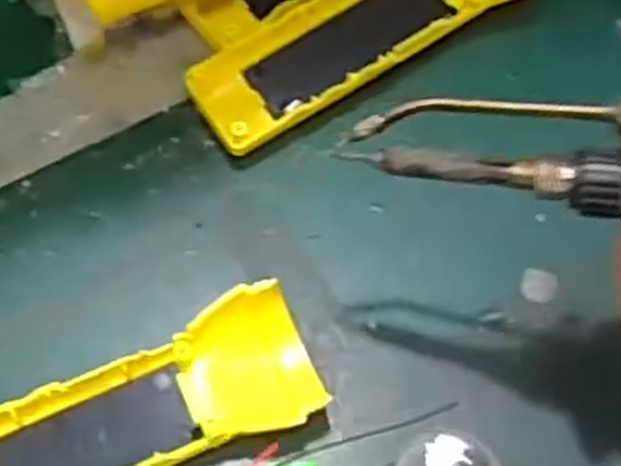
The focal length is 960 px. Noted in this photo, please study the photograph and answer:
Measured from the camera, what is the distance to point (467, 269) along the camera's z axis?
38.4 centimetres

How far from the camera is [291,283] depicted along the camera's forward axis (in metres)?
0.378

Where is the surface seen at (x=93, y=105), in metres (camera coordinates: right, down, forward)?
(-0.093, -0.055, 0.403)

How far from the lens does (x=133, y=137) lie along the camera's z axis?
39.9 centimetres

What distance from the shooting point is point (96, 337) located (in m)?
0.370

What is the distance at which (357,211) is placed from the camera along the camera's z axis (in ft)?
1.292

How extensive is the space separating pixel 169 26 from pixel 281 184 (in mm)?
95

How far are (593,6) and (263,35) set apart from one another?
5.87 inches

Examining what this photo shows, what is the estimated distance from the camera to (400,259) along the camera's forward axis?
15.19 inches

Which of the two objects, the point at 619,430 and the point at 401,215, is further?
the point at 401,215

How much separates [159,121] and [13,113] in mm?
64

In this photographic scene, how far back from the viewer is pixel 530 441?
0.353 m

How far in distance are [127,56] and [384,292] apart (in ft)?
0.505

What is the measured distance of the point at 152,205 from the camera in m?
0.388

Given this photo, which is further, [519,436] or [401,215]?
[401,215]

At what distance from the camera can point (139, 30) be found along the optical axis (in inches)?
16.78

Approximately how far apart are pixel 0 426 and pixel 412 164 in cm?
17.7

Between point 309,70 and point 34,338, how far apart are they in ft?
0.531

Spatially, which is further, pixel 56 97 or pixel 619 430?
pixel 56 97

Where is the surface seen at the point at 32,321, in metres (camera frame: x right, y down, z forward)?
(-0.109, 0.035, 0.370)

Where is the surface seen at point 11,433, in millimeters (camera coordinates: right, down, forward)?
(-108, 73, 341)
